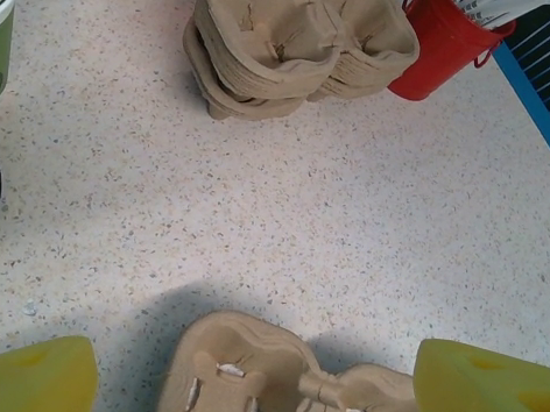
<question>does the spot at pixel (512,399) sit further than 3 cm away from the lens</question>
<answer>Yes</answer>
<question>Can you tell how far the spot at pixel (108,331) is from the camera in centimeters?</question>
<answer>29.7 cm</answer>
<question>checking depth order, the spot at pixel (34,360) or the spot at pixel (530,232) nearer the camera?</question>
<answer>The spot at pixel (34,360)</answer>
